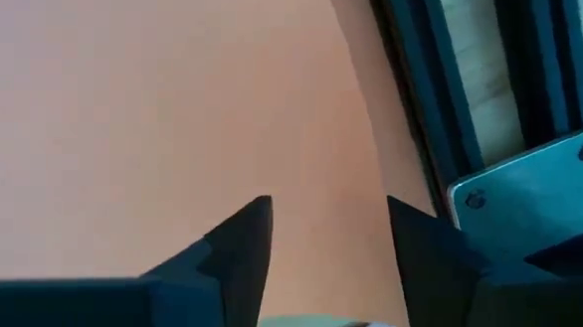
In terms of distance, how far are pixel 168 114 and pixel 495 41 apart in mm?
151

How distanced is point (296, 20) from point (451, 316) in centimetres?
12.2

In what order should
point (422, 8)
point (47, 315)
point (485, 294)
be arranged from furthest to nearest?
1. point (422, 8)
2. point (485, 294)
3. point (47, 315)

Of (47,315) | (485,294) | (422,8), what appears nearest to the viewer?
(47,315)

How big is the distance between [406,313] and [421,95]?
12.5 cm

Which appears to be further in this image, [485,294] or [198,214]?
[198,214]

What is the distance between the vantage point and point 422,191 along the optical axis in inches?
6.36

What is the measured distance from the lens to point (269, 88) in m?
0.145

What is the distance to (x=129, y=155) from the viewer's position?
0.150 meters

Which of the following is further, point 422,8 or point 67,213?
point 67,213

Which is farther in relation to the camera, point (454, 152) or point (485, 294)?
point (454, 152)

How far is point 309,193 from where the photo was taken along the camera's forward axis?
0.522ft

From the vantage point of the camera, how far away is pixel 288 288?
0.172 metres

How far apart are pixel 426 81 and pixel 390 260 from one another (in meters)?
0.094

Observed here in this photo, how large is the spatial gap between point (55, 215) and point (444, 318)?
168mm

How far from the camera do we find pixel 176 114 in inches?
5.74

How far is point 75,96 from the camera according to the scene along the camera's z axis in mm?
141

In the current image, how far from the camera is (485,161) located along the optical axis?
15.5 centimetres

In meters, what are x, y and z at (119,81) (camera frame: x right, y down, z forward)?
(-0.074, -0.036, 0.141)

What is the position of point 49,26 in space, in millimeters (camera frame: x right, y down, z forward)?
(-100, -57, 134)

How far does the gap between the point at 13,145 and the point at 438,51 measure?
18.8cm

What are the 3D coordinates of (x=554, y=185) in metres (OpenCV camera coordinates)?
(0.120, 0.010, 0.144)

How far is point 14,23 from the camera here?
133 mm
